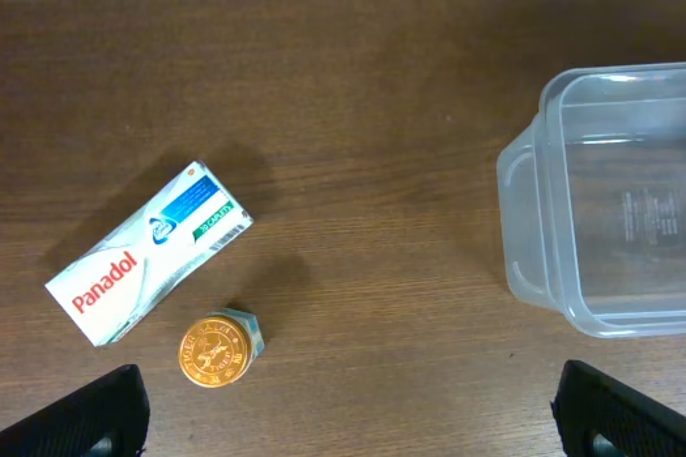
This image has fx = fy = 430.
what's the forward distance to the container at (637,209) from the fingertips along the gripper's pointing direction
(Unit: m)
Roughly 0.213 metres.
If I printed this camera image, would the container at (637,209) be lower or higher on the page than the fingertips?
The container at (637,209) is higher in the camera image.
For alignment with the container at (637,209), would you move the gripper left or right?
For the container at (637,209), it's right.
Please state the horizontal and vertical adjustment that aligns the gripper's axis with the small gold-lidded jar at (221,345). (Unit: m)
Shift 0.074 metres to the left and 0.085 metres down.
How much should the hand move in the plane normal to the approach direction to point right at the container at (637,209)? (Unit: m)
The alignment correction needed for the container at (637,209) in the gripper's own frame is 0.205 metres to the right and 0.045 metres down.
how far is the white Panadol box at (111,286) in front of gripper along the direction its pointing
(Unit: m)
0.144 metres forward.
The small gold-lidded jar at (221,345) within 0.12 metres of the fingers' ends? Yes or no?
no
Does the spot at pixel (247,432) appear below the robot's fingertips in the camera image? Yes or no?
Yes.
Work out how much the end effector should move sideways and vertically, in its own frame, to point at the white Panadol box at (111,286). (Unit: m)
Aligning the claw with the white Panadol box at (111,286) in the gripper's frame takes 0.147 metres to the left and 0.067 metres down.
